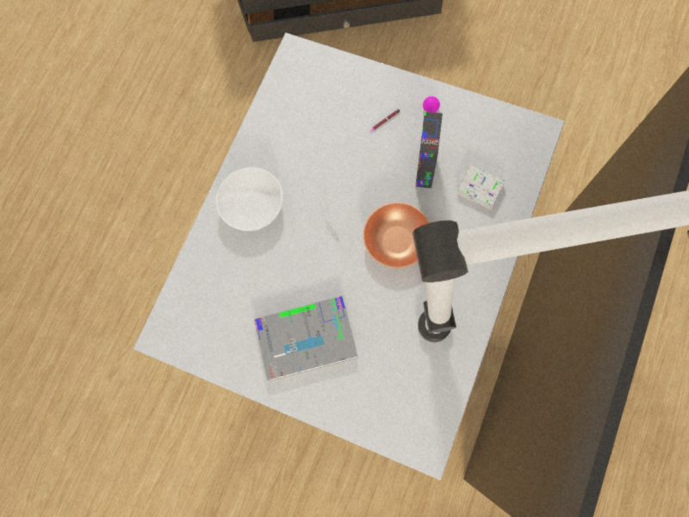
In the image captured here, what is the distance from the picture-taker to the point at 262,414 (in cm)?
210.2

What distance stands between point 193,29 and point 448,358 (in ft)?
6.233

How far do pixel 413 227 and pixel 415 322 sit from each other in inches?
8.94

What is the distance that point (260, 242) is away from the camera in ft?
4.743

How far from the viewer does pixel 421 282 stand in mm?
1393

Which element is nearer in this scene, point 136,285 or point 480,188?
point 480,188

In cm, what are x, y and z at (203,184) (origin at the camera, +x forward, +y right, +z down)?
(234.7, -55.2, -28.9)

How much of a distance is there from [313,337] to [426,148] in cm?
48.4

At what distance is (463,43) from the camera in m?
2.431

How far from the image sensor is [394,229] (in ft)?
4.681

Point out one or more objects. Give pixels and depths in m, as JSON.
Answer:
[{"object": "box", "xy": [429, 149], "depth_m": 1.268}, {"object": "book", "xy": [305, 339], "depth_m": 1.348}, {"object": "bowl", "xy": [393, 234], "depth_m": 1.424}]

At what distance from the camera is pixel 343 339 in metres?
1.342

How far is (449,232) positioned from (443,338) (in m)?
0.650

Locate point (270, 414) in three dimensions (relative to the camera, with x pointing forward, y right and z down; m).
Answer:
(2.101, -0.259, 0.546)

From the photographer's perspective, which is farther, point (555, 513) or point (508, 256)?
point (555, 513)

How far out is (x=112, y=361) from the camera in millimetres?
2189

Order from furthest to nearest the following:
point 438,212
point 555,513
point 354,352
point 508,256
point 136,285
1. point 136,285
2. point 438,212
3. point 354,352
4. point 555,513
5. point 508,256

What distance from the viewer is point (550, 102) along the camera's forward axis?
2337 millimetres
